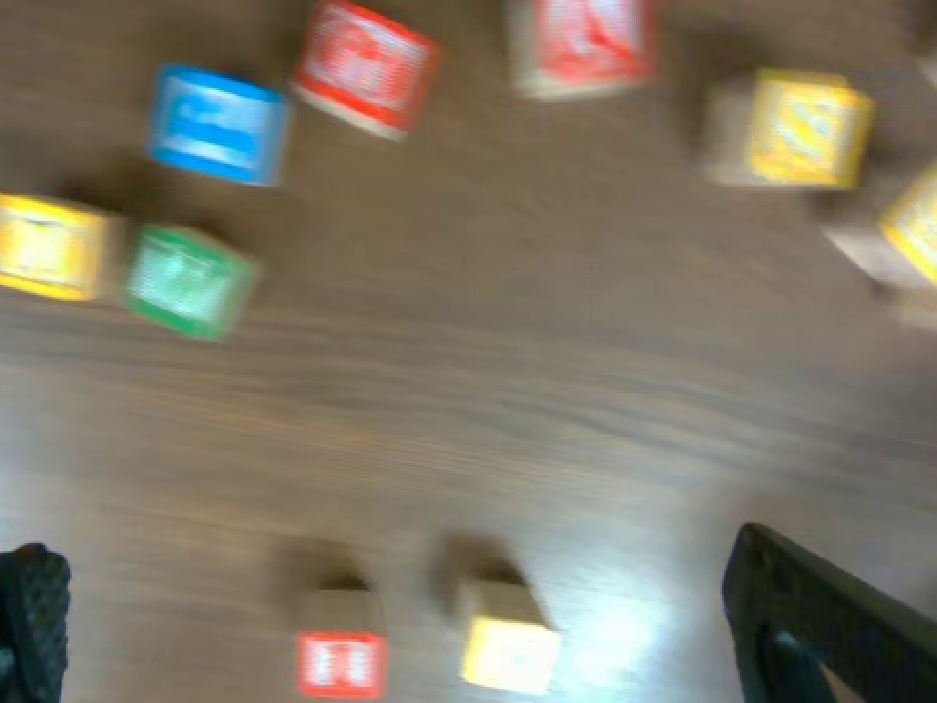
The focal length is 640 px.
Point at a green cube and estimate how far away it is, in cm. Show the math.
Position in the image: (186, 278)
Edges: (165, 327), (206, 234)
Size in pixels = √((206 - 165)² + (327 - 234)²) = 102 px
Actual size ≈ 3.5 cm
Distance from the camera = focal length · actual size / size in pixels = 640 · 3.5 / 102 = 22.0 cm
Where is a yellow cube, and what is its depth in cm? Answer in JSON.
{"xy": [41, 247], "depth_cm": 21.2}
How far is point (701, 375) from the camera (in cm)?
25.8
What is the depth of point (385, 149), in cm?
23.6
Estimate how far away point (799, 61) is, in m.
0.232
